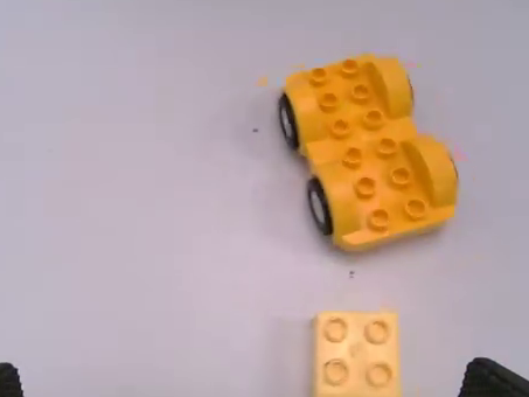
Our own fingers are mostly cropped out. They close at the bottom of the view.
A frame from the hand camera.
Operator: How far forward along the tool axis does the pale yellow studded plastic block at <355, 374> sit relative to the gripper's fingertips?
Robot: I'd say 5.9 centimeters.
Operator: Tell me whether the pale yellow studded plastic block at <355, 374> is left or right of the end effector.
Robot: Easy: right.
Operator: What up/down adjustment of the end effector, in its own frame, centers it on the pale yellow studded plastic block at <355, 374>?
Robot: Move the gripper 5.4 centimeters down.
